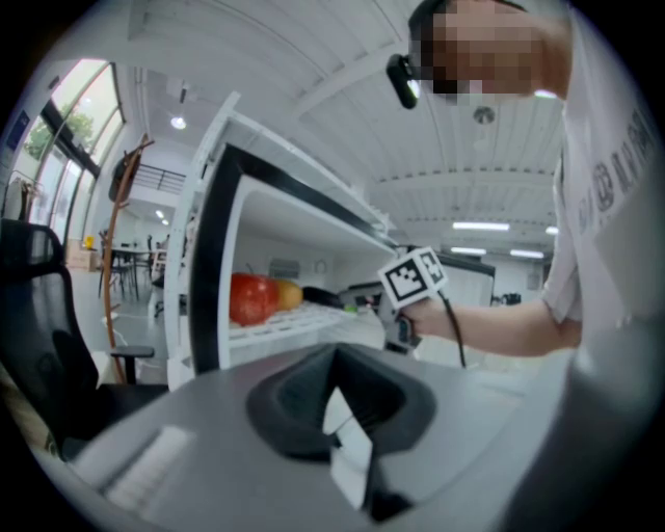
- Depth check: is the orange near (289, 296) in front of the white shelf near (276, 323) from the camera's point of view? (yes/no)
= No
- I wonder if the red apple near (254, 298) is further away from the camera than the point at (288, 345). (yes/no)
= No
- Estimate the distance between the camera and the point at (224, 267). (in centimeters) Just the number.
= 10.4
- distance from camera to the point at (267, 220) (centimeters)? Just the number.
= 20.6
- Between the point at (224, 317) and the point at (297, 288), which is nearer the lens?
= point at (224, 317)
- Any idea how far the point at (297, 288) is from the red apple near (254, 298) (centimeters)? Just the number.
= 10.8
